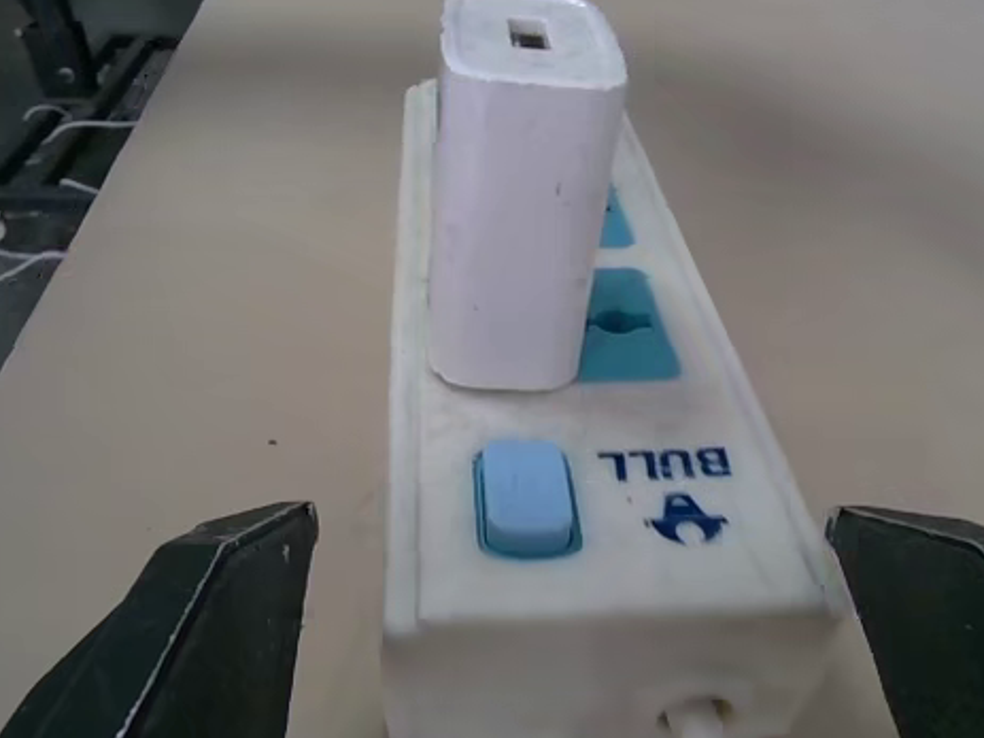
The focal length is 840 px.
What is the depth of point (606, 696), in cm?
11.0
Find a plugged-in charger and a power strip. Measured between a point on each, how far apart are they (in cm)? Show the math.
Plugged-in charger: at (523, 194), depth ≈ 10.7 cm
Power strip: at (562, 556), depth ≈ 10.5 cm
Offset in the image plane ≈ 4.6 cm
Depth offset = 10.7 − 10.5 = 0.2 cm
Total distance = √(offset in the image plane² + depth offset²) = √(4.6² + 0.2²) = 4.6 cm
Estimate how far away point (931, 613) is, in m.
0.082
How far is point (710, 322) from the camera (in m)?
0.145
